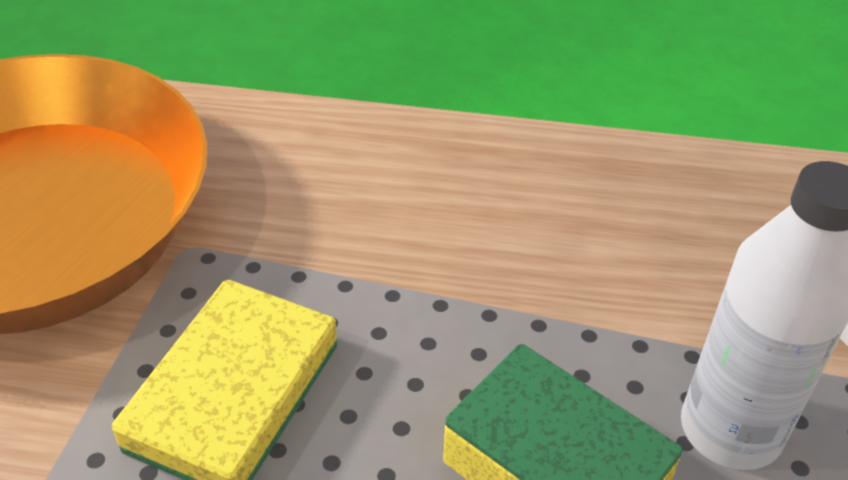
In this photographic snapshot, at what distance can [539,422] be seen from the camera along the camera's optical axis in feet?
1.63

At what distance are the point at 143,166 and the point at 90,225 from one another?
6.2 centimetres

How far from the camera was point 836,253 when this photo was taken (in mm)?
425

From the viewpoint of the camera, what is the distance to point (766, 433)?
50.2 cm

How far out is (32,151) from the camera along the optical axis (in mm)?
690

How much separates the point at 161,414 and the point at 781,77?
179.6cm

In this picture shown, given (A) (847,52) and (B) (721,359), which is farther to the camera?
(A) (847,52)

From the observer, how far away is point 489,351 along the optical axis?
0.58 m

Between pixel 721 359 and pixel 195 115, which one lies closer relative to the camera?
pixel 721 359

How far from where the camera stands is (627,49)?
209.0cm

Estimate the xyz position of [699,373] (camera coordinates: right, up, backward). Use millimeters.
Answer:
(142, -69, -514)

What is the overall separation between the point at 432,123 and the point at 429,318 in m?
0.18

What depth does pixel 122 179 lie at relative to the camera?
26.43 inches

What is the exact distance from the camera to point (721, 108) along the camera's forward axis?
1.96 m

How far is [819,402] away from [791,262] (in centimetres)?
16.3

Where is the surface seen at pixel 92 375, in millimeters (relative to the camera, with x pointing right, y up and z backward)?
(-188, -77, -564)

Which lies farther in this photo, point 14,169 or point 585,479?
point 14,169
